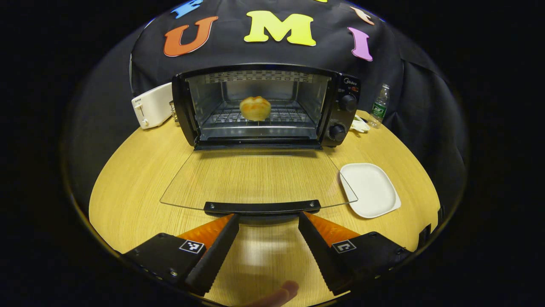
narrower than 3 centimeters, the golden bun at <255, 108>? (Y/N) N.
Work out whether the golden bun at <255, 108> or the black electric oven at <340, 106> is the more distant one. The farther one is the golden bun.
